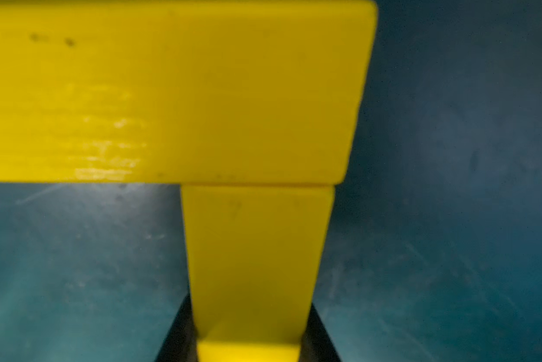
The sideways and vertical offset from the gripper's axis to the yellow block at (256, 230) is zero centimetres to the right and five centimetres up.
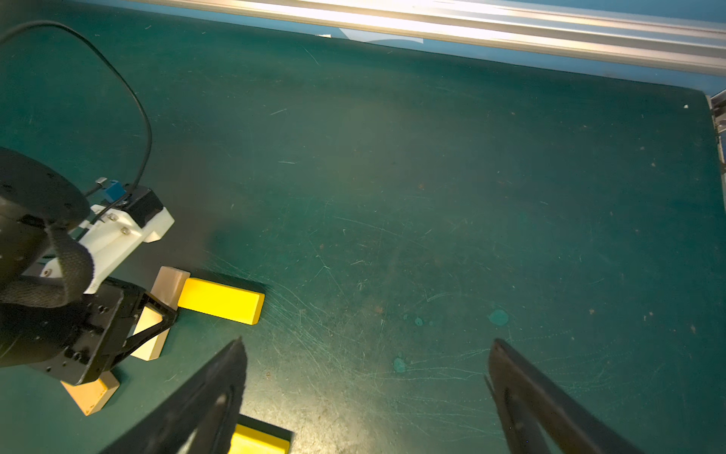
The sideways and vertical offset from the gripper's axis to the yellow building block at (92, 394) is twenty-nine centimetres to the left and nineteen centimetres down.
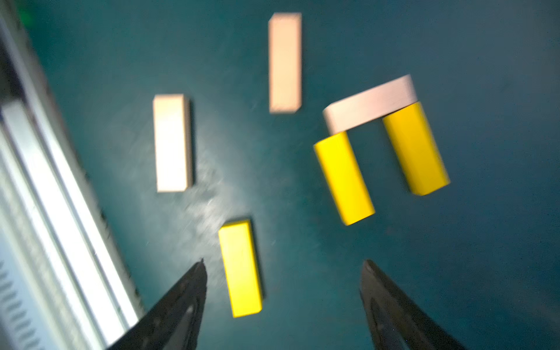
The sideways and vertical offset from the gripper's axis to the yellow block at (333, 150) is six centimetres to the right and one centimetre up.
